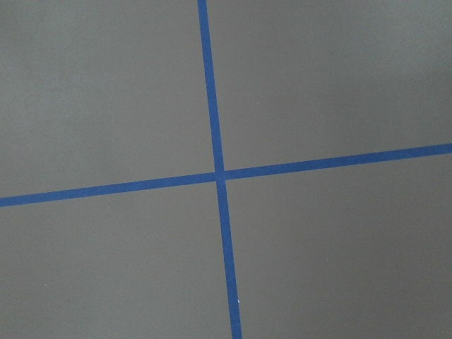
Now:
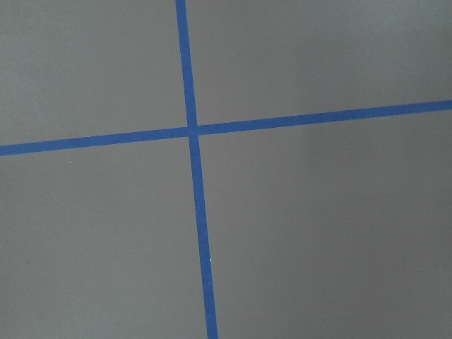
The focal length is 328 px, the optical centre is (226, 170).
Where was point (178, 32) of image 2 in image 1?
[205, 84]
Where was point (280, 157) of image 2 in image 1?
[304, 200]
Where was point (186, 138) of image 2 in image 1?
[214, 182]
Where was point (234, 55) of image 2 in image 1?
[258, 104]
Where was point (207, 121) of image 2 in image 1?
[233, 167]
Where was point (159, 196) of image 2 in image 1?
[189, 238]
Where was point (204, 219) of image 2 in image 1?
[232, 261]
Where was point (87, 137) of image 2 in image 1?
[124, 183]
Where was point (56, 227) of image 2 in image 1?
[96, 267]
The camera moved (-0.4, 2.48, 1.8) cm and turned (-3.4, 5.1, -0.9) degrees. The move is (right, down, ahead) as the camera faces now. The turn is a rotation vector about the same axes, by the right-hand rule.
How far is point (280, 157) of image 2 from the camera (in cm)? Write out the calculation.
In image 1: (304, 200)
Lens distortion: small
Corrected for the turn = (304, 200) rotated by (3.4, -5.1, 0.9) degrees = (273, 181)
Parallax in y = 181 - 157 = 24 px
Pixels from centre = 181 - 170 = 11 px
Depth = (focal length * move down - pixels from centre * move ahead) / parallax = (328 * 2.48 - 11 * 1.8) / 24 = (813.44 - 19.8) / 24 = 793.64 / 24 = 33.1 cm
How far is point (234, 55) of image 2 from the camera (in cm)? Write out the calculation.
In image 1: (258, 104)
Lens distortion: small
Corrected for the turn = (258, 104) rotated by (3.4, -5.1, 0.9) degrees = (230, 84)
Parallax in y = 84 - 55 = 29 px
Pixels from centre = 84 - 170 = -86 px
Depth = (focal length * move down - pixels from centre * move ahead) / parallax = (328 * 2.48 - (-86) * 1.8) / 29 = (813.44 - (-154.8)) / 29 = 968.24 / 29 = 33.4 cm
